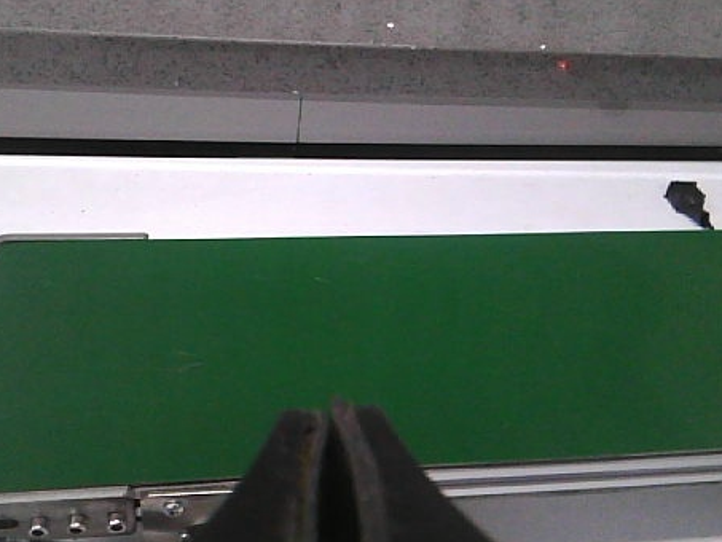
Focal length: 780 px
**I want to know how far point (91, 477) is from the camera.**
30.0 cm

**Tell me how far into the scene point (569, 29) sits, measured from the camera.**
59.9 cm

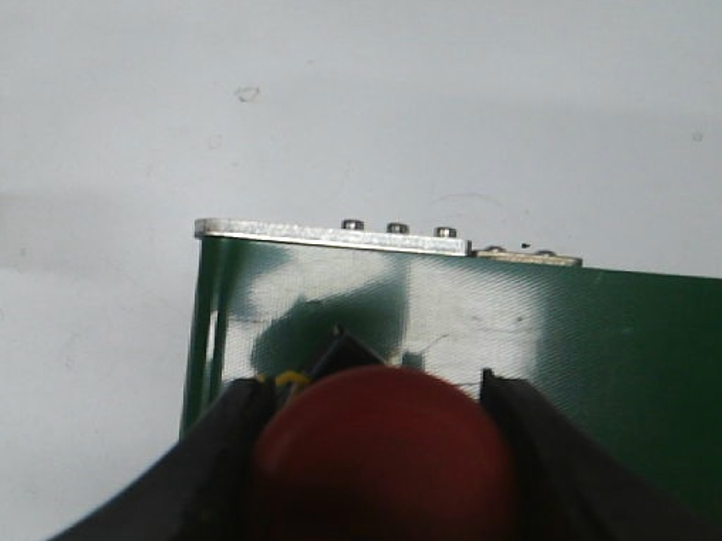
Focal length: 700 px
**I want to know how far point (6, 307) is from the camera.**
26.7 cm

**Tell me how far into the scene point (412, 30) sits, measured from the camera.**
28.6 cm

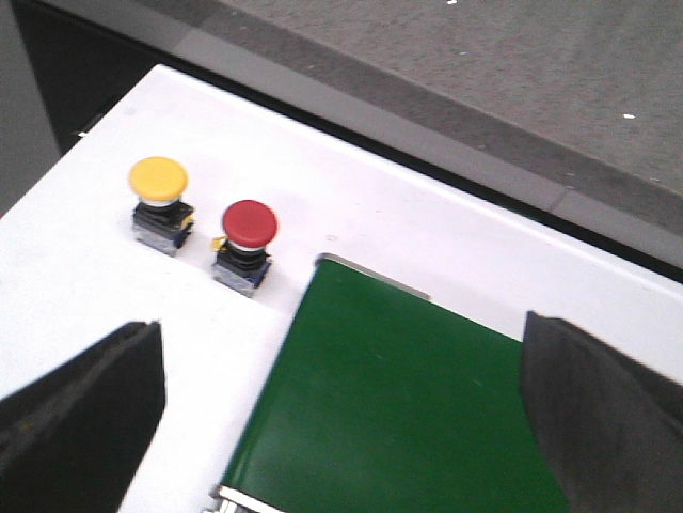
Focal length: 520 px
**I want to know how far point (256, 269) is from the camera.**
38.4 cm

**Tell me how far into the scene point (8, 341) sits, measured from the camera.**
34.7 cm

